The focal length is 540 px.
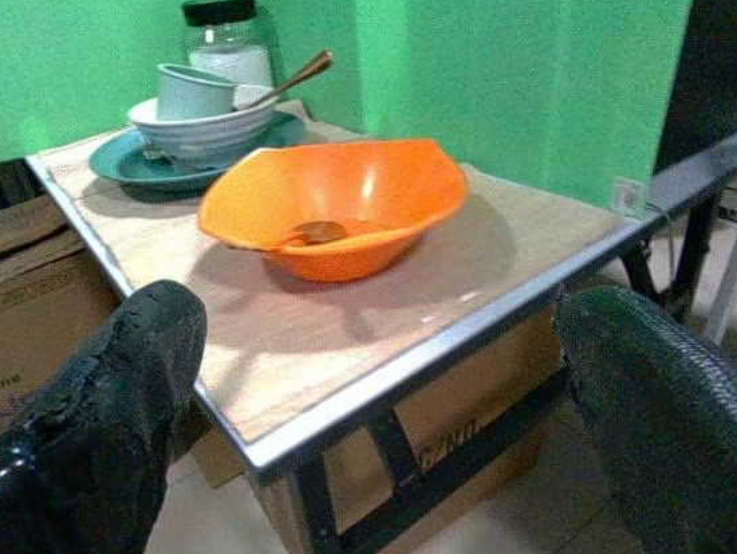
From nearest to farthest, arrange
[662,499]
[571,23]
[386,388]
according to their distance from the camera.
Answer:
[662,499], [386,388], [571,23]

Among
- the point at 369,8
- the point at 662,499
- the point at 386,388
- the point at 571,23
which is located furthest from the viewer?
the point at 369,8

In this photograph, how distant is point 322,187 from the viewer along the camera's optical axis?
423 millimetres

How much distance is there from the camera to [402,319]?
321 mm

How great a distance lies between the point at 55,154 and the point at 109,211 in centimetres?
23.1

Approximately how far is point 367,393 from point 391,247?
89 mm

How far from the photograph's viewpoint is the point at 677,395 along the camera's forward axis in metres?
0.07

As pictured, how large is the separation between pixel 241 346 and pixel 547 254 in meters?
0.21

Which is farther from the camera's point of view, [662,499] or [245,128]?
[245,128]

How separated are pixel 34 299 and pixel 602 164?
0.74 m

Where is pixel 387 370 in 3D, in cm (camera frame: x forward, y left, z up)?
(28.8, -1.0, -5.0)

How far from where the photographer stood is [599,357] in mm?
88

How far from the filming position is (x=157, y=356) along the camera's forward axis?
0.08 m

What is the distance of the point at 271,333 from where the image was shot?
0.32m

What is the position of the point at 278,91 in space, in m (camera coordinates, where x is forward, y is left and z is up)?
(0.530, 0.090, 0.184)

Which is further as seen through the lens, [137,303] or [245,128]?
[245,128]

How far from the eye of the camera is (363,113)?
59.0 centimetres

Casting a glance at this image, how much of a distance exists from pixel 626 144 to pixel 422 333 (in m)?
0.21

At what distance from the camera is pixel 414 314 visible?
325mm

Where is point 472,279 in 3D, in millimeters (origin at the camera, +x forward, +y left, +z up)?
(350, -66, -2)

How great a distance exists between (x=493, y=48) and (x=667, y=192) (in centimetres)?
17.9

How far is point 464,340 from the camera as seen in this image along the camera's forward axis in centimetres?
30.3

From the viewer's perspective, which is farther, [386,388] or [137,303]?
[386,388]
